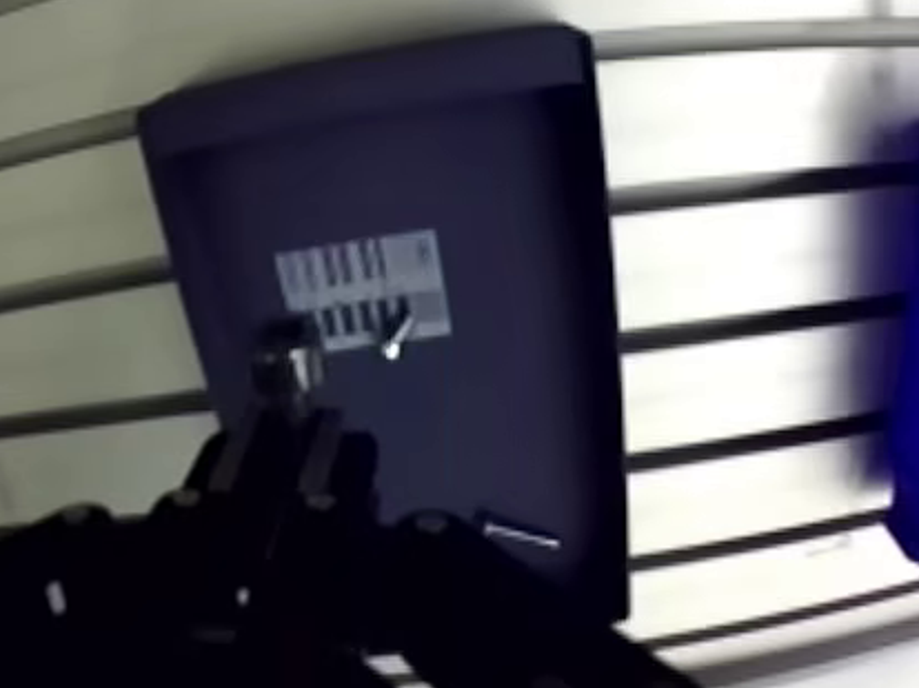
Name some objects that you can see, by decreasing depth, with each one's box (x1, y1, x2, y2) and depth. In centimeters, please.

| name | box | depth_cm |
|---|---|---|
| metal bolt | [380, 311, 415, 362] | 26.8 |
| dark gray tray | [140, 27, 628, 619] | 25.6 |

